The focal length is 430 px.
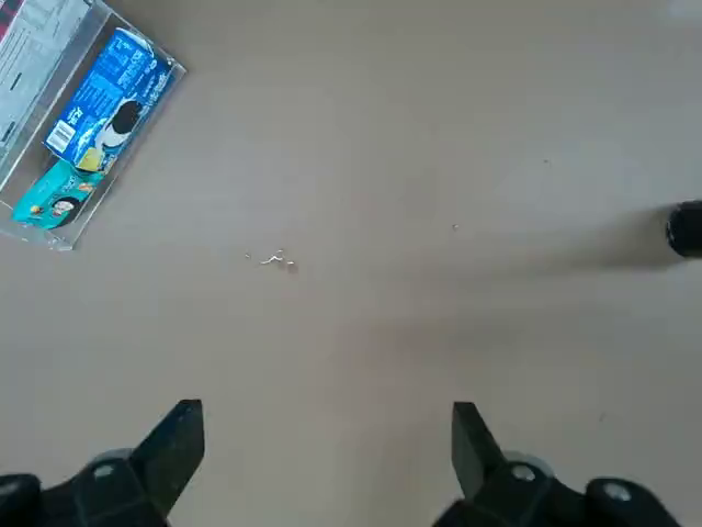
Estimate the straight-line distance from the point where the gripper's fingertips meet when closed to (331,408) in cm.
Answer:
51.7

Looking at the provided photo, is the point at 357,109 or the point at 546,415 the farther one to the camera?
the point at 546,415

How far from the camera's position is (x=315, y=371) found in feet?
2.104

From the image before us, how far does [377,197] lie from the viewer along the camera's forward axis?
61.8 centimetres

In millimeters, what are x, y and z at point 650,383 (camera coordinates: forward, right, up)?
(646, 457, -175)

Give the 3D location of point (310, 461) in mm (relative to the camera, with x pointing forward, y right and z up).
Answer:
(654, -65, -296)

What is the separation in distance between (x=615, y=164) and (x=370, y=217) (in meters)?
0.367

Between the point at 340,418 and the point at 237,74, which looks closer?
the point at 237,74

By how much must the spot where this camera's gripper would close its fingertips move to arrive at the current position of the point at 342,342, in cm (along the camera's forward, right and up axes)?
(48.1, -0.7, -5.8)

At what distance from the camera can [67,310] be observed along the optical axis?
2.061 feet

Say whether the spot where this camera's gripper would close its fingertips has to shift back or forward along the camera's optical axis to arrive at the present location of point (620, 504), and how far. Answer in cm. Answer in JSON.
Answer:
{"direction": "back", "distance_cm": 7.1}

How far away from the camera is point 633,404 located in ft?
2.129

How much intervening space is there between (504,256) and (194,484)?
58.8 cm

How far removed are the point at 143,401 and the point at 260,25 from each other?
22.68 inches

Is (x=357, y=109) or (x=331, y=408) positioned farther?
(x=331, y=408)

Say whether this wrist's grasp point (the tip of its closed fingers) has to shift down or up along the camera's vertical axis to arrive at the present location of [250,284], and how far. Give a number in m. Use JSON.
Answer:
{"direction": "up", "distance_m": 0.028}

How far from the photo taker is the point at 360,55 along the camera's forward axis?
598 mm

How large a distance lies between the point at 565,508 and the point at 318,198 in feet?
1.825

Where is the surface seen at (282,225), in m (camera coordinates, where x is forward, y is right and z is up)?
(0.620, -0.102, 0.064)

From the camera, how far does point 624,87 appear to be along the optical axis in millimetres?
606

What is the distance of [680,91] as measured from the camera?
0.606m

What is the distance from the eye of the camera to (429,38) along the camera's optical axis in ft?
1.959

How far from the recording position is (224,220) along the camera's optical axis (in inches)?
24.35

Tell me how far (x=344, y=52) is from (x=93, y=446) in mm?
698

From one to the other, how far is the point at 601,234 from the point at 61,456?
0.884m
